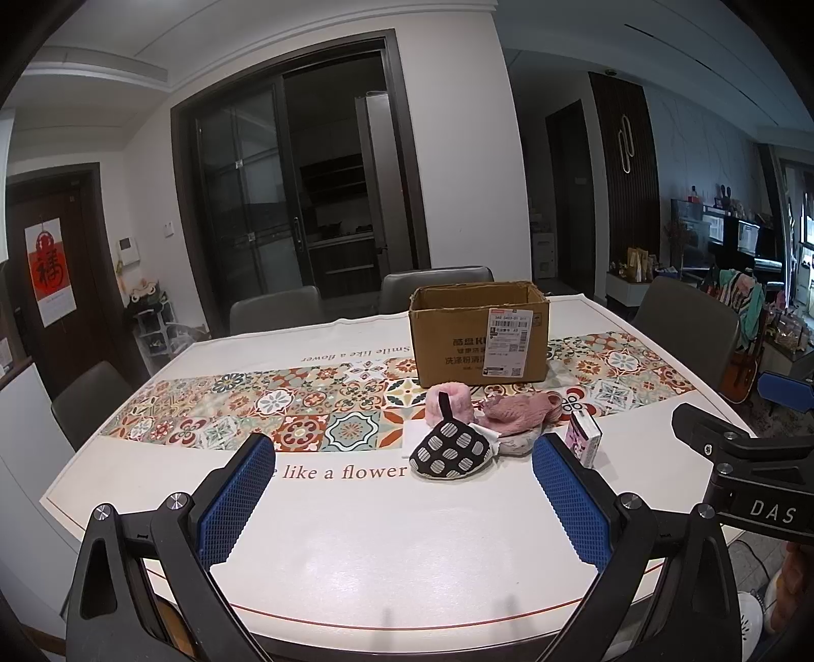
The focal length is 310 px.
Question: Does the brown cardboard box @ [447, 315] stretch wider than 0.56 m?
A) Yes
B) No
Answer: B

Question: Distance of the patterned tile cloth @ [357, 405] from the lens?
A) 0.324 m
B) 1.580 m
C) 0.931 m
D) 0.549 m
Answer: D

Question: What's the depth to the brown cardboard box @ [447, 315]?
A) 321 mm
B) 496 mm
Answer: B

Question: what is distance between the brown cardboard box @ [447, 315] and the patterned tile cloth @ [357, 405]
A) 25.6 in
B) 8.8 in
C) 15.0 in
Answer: B

